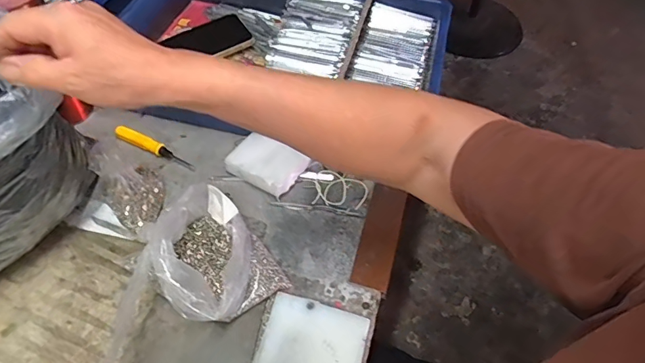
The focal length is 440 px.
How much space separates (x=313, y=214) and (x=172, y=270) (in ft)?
0.55

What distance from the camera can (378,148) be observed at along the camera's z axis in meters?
0.32

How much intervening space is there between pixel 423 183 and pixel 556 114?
1.31 meters

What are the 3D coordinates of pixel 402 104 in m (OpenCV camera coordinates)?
(0.055, -0.053, 0.303)

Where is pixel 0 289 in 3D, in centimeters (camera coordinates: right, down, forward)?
(-31.1, 10.4, 42.5)

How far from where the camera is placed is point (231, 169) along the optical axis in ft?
1.69

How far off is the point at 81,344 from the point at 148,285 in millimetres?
74

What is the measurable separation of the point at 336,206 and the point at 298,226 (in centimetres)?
4.9

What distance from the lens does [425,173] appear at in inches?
12.63

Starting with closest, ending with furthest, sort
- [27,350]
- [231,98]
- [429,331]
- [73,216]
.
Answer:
[231,98] < [27,350] < [73,216] < [429,331]

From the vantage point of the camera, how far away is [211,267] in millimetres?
442

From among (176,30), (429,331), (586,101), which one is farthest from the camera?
(586,101)

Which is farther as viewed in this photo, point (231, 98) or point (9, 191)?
point (9, 191)

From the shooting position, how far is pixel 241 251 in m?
0.43

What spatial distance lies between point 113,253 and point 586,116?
143.7 centimetres

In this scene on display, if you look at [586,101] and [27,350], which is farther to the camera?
[586,101]

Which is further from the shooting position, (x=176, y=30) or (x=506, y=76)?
(x=506, y=76)

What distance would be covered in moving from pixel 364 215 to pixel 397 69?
0.20 metres

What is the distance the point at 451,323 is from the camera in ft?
3.40

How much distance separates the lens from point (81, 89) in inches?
10.93

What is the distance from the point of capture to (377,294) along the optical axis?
437 millimetres

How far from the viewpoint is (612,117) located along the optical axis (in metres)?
1.39

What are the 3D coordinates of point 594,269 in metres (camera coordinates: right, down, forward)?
(0.136, 0.044, 0.220)
